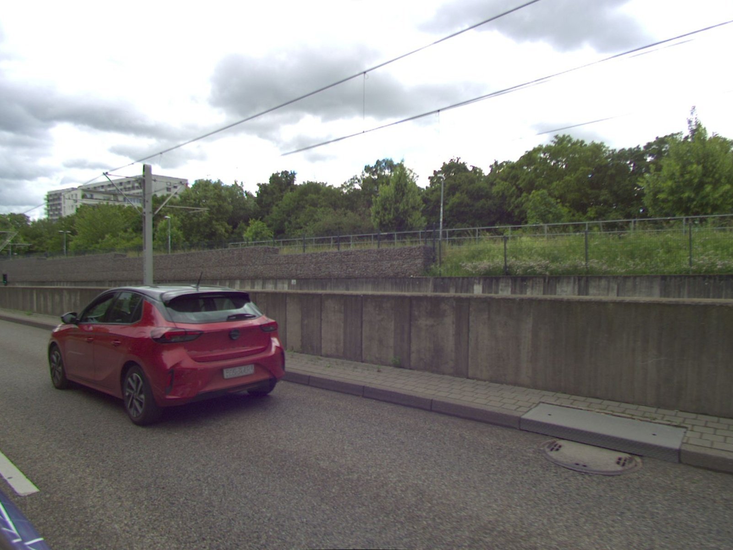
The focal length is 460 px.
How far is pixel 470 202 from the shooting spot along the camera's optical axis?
44421 mm

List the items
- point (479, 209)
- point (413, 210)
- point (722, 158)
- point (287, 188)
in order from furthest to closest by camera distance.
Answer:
point (287, 188), point (479, 209), point (413, 210), point (722, 158)

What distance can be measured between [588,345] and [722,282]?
8.88 m

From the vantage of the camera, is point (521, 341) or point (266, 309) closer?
point (266, 309)

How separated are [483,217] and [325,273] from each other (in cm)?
2949

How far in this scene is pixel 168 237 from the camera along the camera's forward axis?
46397mm

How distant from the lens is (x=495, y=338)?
5.56m

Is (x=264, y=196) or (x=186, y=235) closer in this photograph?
(x=186, y=235)

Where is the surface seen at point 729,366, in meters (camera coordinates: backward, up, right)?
(-4.14, -0.80, 3.24)

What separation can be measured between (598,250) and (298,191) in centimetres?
4825

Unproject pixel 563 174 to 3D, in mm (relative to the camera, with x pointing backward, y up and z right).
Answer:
(-40957, 8715, 17532)

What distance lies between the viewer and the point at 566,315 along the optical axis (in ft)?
16.5

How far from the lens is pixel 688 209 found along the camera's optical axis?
1871 cm

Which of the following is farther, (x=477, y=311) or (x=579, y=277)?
(x=579, y=277)

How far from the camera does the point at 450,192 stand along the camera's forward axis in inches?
1822

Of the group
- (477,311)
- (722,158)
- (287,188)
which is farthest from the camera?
(287,188)

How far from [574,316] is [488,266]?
418 inches

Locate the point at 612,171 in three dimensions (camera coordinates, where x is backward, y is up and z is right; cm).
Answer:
(-3890, 853, 2077)

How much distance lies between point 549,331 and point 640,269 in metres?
9.34

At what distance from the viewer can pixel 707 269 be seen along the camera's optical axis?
1173 centimetres

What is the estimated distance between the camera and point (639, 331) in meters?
4.60

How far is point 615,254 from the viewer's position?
1408 cm

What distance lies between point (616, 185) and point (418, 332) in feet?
129
